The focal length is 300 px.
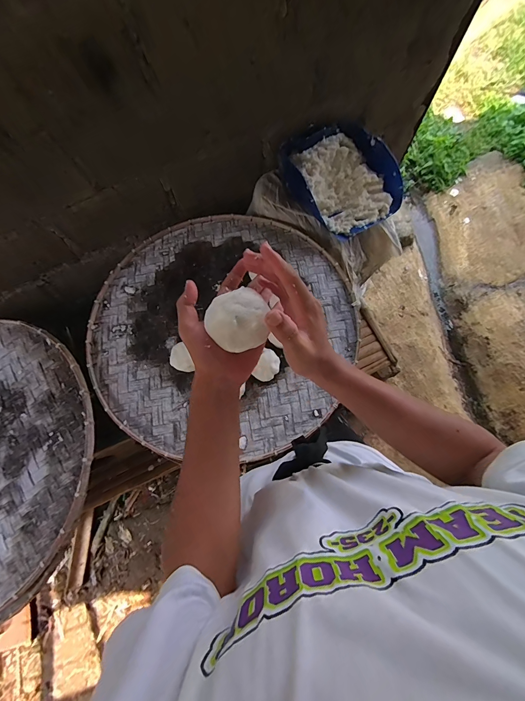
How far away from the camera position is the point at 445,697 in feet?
0.424

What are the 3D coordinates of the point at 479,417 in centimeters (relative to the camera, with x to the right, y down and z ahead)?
(100.7, 30.9, 141.4)

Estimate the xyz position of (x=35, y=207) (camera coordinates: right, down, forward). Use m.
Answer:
(-0.546, -0.342, 0.731)

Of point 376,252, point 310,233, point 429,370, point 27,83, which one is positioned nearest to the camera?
point 27,83

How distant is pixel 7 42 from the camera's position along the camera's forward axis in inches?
19.49

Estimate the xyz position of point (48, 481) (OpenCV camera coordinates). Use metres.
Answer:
(-0.489, 0.300, 0.697)

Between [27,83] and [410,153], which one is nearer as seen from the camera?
[27,83]

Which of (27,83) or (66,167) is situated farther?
(66,167)

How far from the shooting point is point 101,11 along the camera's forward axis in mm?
511

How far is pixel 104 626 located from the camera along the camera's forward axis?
113.2 centimetres

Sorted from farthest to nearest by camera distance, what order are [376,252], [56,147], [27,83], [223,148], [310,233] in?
[376,252] > [310,233] > [223,148] > [56,147] > [27,83]

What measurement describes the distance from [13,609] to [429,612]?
91.6 centimetres

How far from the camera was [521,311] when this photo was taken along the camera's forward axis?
143.1 cm

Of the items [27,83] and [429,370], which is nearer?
[27,83]

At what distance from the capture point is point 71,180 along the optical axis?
28.25 inches

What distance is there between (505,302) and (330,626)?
175.0 centimetres

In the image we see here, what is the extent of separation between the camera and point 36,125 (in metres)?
0.605

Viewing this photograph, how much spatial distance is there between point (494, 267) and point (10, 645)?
2545mm

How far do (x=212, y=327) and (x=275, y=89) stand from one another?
0.719 m

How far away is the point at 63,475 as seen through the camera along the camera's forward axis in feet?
2.296

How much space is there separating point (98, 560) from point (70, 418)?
823mm

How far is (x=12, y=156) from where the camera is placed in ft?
2.047

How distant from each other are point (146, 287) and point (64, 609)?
4.116ft
